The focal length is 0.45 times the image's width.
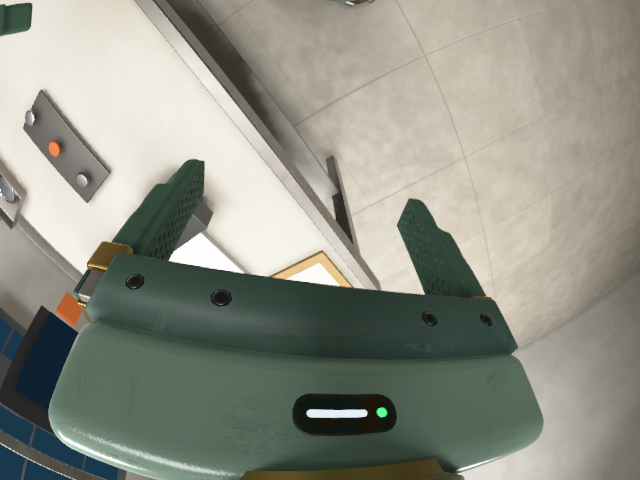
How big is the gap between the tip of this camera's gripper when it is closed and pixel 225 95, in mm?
357

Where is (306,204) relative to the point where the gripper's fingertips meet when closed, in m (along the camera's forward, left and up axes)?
(0.392, 0.019, 0.043)

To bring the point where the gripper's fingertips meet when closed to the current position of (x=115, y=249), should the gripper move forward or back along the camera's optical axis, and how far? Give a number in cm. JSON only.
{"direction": "back", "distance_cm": 8.0}

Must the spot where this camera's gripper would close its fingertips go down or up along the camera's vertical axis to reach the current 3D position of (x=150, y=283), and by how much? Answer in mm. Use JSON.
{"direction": "down", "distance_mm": 34}

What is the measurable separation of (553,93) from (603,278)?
2854 mm

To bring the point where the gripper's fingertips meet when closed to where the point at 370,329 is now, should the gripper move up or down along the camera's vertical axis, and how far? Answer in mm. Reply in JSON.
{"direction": "down", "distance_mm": 45}

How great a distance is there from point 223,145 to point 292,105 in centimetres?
86.2

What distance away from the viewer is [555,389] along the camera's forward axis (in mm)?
2395

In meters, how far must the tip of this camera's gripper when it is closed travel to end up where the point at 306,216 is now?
0.425

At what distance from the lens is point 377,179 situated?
1470mm

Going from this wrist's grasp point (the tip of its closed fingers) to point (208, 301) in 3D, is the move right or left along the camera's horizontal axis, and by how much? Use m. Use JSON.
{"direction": "left", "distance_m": 0.017}

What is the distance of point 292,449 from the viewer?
37 millimetres

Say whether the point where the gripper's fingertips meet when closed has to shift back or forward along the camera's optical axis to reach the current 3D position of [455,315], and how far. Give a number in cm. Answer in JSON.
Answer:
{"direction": "back", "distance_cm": 8.0}

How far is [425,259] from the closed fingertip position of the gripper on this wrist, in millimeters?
69

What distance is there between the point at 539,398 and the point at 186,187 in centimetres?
418.0

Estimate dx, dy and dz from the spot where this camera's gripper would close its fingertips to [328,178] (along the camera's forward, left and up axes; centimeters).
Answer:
(89.9, -3.8, 20.4)

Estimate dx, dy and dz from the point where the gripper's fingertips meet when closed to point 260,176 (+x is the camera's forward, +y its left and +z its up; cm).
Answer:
(36.2, 10.3, 9.2)

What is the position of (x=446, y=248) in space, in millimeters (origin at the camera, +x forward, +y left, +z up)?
(120, -57, -4)

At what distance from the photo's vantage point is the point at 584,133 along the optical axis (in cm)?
124.6

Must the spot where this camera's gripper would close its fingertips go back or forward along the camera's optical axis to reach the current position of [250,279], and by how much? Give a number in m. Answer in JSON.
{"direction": "back", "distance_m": 0.086}
